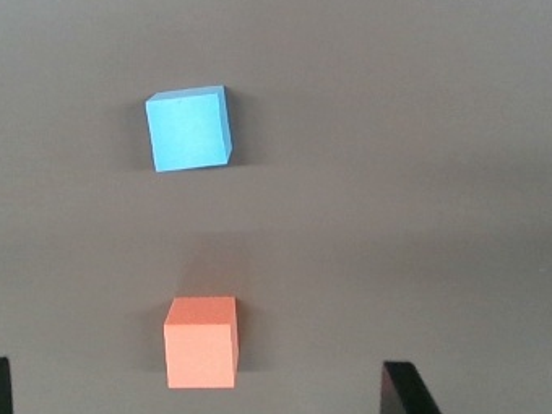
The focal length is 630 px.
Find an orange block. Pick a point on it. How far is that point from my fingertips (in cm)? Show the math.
Where the fingertips would meet: at (203, 375), depth ≈ 16.4 cm
Orange block: at (202, 340), depth ≈ 56.3 cm
Ahead = object depth − fingertip depth = 56.3 − 16.4 = 39.9 cm
Right of the fingertips ≈ -2.7 cm
Down from the fingertips ≈ 11.3 cm
Distance = √(ahead² + right² + down²) = √(39.9² + (-2.7)² + 11.3²) = 41.6 cm
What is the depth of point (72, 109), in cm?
58.0
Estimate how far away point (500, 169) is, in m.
0.574
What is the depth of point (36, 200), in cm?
60.0
